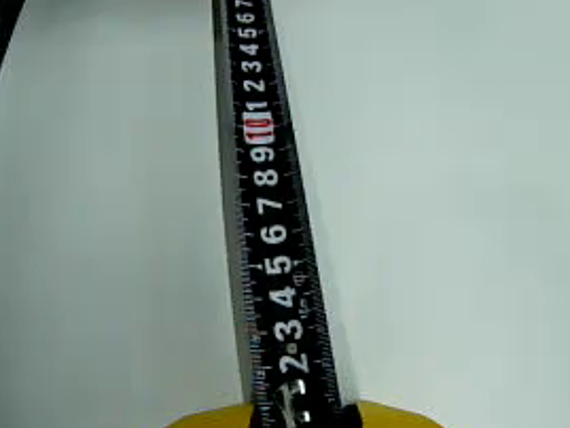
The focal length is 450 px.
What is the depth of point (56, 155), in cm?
16.4
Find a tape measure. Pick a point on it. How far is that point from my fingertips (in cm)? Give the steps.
Where the fingertips would meet: pixel (316, 386), depth ≈ 12.5 cm
Tape measure: pixel (274, 270), depth ≈ 12.7 cm
Forward = object depth - fingertip depth = 12.7 - 12.5 = 0.2 cm
Right of the fingertips ≈ -1.2 cm
Down from the fingertips ≈ -3.6 cm
Total distance = √(forward² + right² + down²) = √(0.2² + (-1.2)² + (-3.6)²) = 3.8 cm
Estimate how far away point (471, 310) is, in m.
0.139
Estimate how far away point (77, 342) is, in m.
0.134
